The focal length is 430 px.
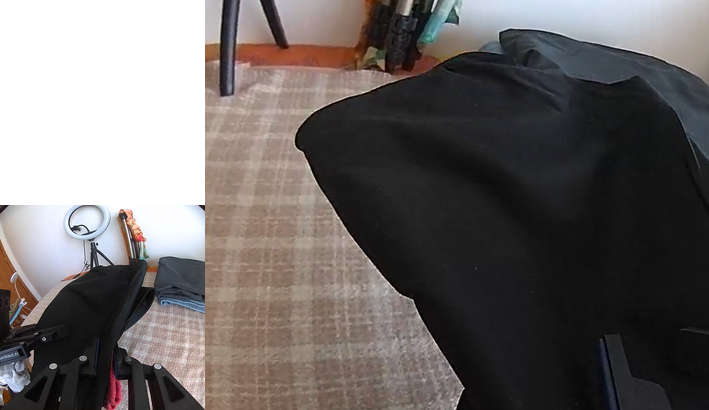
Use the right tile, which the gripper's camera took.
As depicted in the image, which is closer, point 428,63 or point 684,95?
point 684,95

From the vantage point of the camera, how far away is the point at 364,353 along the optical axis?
221mm

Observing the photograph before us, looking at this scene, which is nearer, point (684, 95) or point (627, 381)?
point (627, 381)

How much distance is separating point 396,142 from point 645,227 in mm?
102

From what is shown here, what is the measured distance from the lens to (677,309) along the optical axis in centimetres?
14.1

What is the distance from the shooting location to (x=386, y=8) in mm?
446

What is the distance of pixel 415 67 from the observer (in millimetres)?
513

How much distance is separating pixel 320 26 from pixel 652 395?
20.93 inches

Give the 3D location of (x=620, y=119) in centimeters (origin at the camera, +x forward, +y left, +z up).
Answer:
(18.7, -7.5, 4.1)

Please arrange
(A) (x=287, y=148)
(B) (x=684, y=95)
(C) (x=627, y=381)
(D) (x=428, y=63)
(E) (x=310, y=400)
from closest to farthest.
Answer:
(C) (x=627, y=381) < (E) (x=310, y=400) < (A) (x=287, y=148) < (B) (x=684, y=95) < (D) (x=428, y=63)

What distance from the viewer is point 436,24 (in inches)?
17.59

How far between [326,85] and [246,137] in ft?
0.384

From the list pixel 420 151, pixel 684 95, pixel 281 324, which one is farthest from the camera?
pixel 684 95

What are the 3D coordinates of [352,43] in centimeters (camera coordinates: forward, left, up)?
(51.2, 14.0, 20.3)

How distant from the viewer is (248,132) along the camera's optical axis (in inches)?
13.38

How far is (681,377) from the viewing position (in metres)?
0.136

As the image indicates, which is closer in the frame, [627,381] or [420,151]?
[627,381]

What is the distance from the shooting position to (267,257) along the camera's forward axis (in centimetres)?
25.3

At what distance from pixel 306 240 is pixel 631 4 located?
537 millimetres

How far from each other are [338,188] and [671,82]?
0.469m

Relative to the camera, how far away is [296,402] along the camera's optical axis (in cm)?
19.0

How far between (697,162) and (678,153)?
0.011 meters

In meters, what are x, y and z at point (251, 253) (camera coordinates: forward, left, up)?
(0.252, 0.133, -0.027)
